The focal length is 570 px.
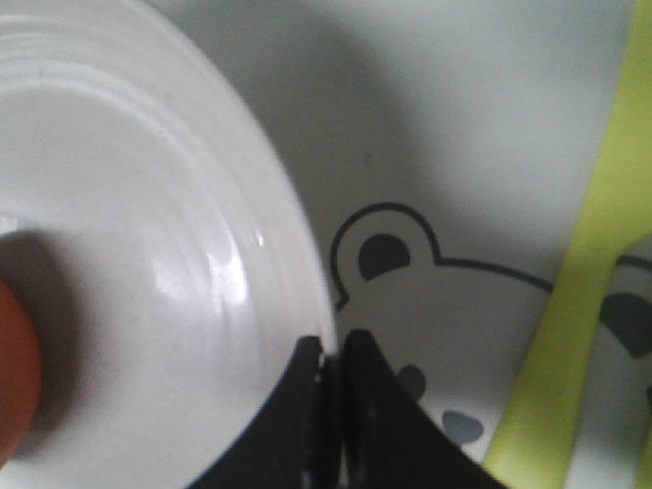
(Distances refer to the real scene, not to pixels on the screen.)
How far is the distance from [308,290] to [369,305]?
4.2 cm

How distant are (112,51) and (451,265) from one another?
0.12m

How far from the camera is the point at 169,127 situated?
0.518 feet

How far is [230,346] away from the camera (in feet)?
0.53

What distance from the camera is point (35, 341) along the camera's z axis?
0.566ft

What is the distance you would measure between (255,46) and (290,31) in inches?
0.56

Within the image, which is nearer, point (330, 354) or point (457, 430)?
point (330, 354)

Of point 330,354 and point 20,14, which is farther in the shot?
point 20,14

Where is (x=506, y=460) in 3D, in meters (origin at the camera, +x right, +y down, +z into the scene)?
(0.050, 0.060, 0.161)

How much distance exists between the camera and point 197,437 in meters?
0.17

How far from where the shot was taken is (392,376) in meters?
0.09

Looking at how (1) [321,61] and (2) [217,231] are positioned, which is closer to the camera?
(2) [217,231]

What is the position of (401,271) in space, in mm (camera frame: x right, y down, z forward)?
(24, 9, 180)

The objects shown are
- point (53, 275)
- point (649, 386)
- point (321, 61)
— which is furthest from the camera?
point (321, 61)

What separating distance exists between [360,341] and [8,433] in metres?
0.11

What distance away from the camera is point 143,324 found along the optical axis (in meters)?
0.17

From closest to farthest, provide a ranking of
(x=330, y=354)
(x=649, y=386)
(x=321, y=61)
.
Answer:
(x=330, y=354) → (x=649, y=386) → (x=321, y=61)

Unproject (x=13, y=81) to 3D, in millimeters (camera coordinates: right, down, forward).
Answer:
(-92, -48, 168)

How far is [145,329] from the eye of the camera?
0.551 ft

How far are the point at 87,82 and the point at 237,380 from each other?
94 millimetres

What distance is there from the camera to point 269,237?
15.4cm

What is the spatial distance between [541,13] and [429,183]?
2.38 inches

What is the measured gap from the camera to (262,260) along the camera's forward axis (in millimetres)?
156
